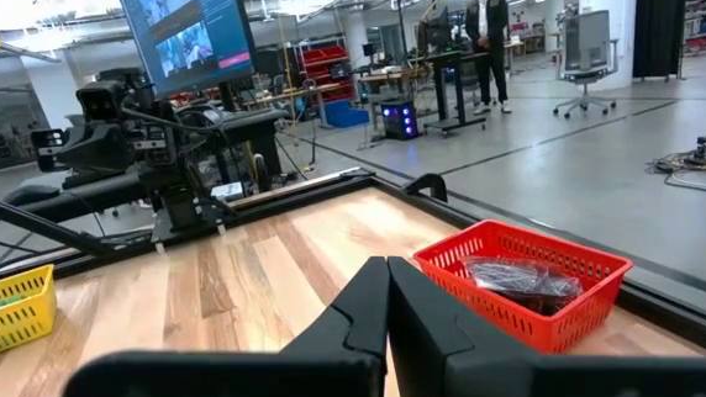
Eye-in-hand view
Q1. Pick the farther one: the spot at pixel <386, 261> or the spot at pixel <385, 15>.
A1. The spot at pixel <385, 15>.

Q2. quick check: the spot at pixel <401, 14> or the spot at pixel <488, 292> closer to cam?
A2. The spot at pixel <488, 292>.

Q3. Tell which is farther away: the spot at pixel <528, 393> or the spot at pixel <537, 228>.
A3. The spot at pixel <537, 228>.

